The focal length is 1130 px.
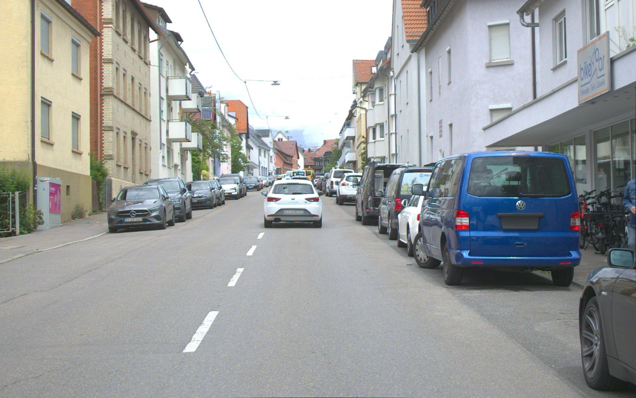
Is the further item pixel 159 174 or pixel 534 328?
pixel 159 174

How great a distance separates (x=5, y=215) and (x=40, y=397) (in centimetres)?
2858

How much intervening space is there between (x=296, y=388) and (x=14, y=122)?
29.9 m

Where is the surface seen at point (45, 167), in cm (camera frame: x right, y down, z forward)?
(-873, -87, 3669)

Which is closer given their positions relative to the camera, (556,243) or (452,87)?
(556,243)

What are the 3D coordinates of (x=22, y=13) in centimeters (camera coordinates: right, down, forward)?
(-940, -577, 3637)

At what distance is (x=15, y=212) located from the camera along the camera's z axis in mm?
35170

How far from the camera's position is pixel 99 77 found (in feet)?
153

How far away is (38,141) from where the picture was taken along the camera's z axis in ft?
119

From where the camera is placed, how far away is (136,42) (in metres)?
56.5

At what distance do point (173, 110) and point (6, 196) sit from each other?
38.7 metres

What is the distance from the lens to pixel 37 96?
36.3 m

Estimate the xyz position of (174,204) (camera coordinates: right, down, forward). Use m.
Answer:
(-4.54, 0.29, 36.51)

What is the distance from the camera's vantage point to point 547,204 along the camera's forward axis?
15715mm

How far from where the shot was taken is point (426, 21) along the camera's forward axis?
200 ft

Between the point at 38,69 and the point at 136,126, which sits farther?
the point at 136,126

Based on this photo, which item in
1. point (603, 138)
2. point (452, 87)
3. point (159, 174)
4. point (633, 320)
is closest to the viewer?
point (633, 320)

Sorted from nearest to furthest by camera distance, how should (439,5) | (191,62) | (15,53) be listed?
(15,53) < (439,5) < (191,62)

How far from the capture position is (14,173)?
1401 inches

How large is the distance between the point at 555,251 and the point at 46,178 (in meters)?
24.1

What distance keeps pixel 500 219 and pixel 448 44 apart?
114 feet

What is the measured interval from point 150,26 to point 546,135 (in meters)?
39.3

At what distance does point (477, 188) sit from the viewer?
51.9ft
